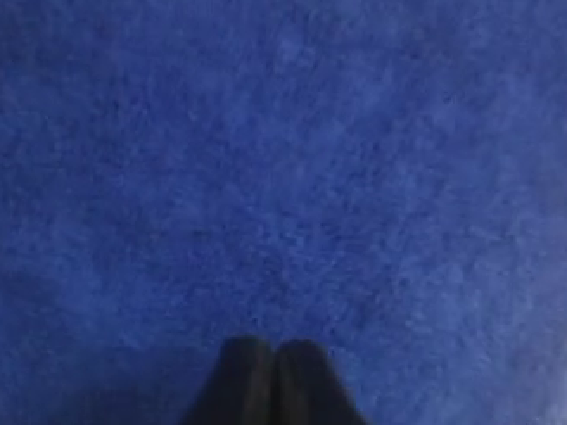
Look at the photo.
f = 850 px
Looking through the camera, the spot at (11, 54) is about 5 inches away.
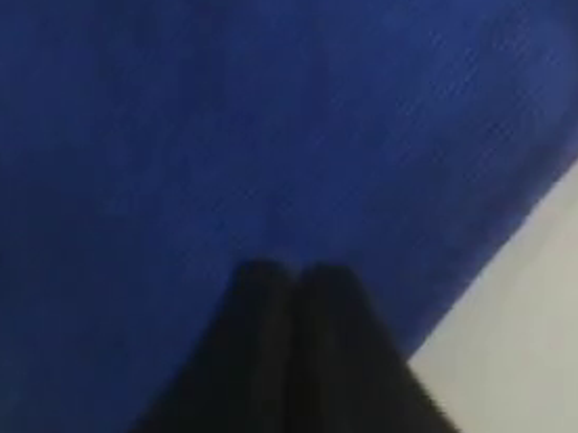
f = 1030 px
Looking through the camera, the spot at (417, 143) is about 6 inches away.
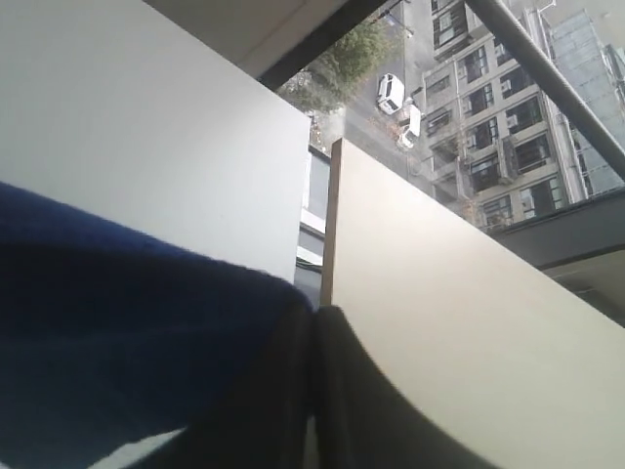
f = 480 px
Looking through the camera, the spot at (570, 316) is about 46 inches away.
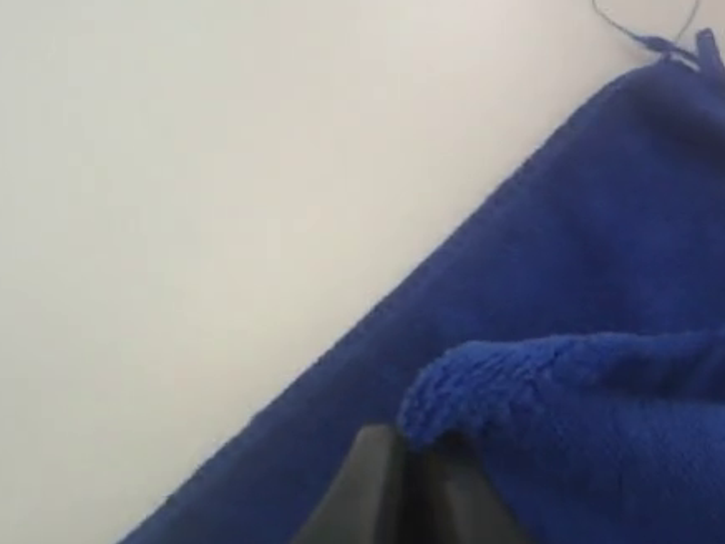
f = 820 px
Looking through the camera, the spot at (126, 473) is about 9 inches away.
